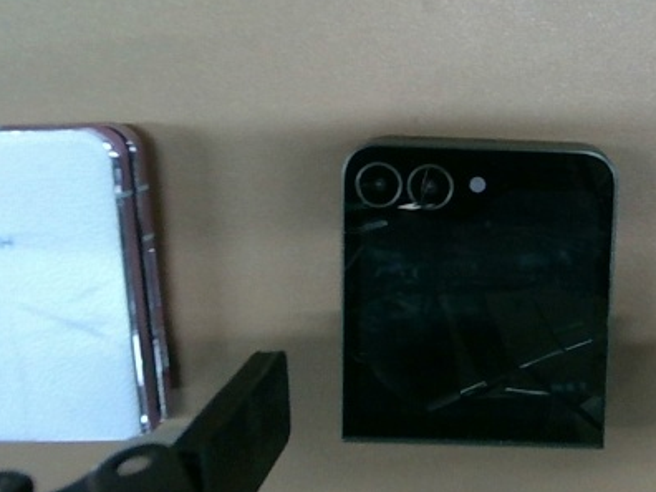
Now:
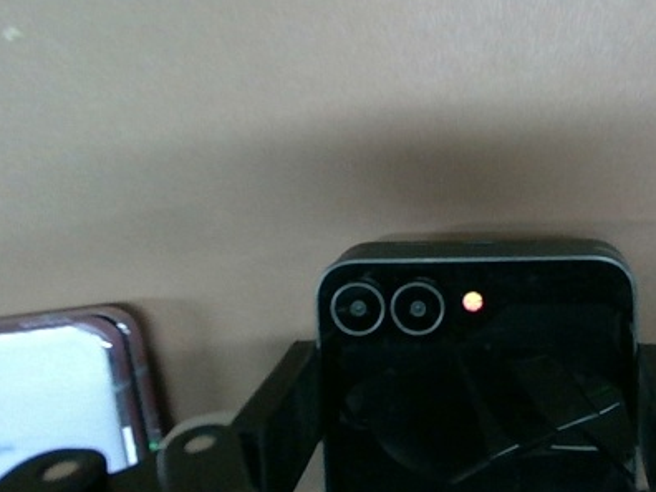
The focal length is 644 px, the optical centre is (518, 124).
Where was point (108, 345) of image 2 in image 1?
[114, 154]
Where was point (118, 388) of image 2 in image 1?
[120, 195]
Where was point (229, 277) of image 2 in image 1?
[236, 108]
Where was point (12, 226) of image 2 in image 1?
[27, 35]
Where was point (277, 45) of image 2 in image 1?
out of view
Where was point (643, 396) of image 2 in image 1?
on the gripper
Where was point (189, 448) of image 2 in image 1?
on the gripper
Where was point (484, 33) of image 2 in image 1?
out of view
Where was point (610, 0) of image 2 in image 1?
out of view
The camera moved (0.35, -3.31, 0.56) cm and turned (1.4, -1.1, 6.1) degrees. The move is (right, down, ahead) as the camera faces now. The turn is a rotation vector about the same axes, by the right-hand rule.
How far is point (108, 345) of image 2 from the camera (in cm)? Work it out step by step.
Same point in image 1: (114, 154)
Lens distortion: small
Without the rotation = (114, 154) rotated by (-1.4, 1.1, -6.1) degrees = (136, 211)
Disparity in y = 211 - 345 = -134 px
Pixels from centre = 211 - 124 = 87 px
Depth = (focal length * move down - pixels from centre * move ahead) / disparity = (644 * (-3.31) - 87 * 0.56) / (-134) = (-2131.64 - 48.72) / (-134) = -2180.36 / (-134) = 16.3 cm
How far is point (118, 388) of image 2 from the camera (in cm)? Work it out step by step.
Same point in image 1: (120, 195)
Lens distortion: small
Without the rotation = (120, 195) rotated by (-1.4, 1.1, -6.1) degrees = (146, 251)
Disparity in y = 251 - 388 = -137 px
Pixels from centre = 251 - 124 = 127 px
Depth = (focal length * move down - pixels from centre * move ahead) / disparity = (644 * (-3.31) - 127 * 0.56) / (-137) = (-2131.64 - 71.12) / (-137) = -2202.76 / (-137) = 16.1 cm
